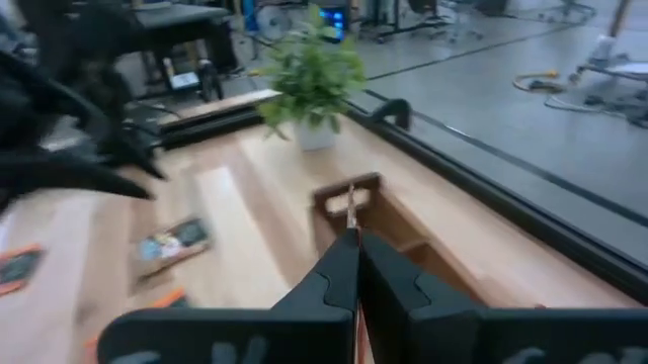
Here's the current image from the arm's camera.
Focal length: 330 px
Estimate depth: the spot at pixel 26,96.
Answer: In camera coordinates, the spot at pixel 26,96 has a depth of 19.4 cm.
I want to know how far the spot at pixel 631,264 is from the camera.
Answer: The camera sees the spot at pixel 631,264 at a depth of 25.9 cm.
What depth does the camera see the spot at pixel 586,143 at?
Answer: From where the picture was taken, the spot at pixel 586,143 is about 201.6 cm away.
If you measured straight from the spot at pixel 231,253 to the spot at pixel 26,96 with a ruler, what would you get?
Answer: The 3D distance between the spot at pixel 231,253 and the spot at pixel 26,96 comes to 20.1 cm.
